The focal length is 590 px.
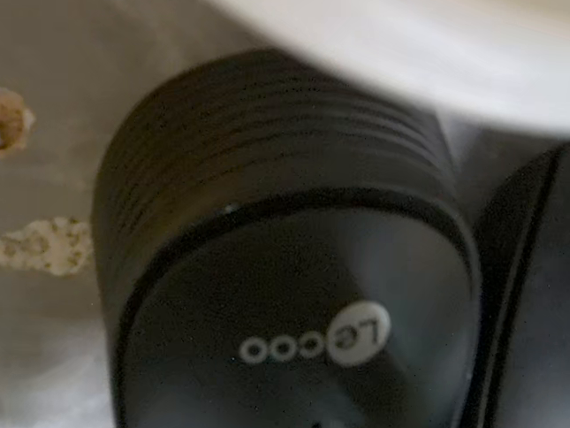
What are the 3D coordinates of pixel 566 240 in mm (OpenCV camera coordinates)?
(45, 4, 100)

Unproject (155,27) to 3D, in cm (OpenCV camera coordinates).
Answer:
(-2.0, -2.7, 8.9)

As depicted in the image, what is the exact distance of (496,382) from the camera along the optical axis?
0.343 ft

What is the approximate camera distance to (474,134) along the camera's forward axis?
0.109 m

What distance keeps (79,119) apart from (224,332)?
0.132ft

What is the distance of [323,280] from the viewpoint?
7.7 cm

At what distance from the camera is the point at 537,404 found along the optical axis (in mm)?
104

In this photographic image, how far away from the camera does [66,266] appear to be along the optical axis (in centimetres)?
10.1

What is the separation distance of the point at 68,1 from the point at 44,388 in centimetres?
6.6

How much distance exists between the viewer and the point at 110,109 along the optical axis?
0.302 ft

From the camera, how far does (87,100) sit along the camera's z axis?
0.091 metres

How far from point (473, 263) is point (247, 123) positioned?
0.123ft

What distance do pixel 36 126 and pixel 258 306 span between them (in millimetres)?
45

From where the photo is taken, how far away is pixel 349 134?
0.078 meters

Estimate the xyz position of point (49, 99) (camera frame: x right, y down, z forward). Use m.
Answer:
(-0.037, -0.017, 0.089)

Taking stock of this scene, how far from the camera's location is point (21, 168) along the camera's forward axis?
0.303 ft
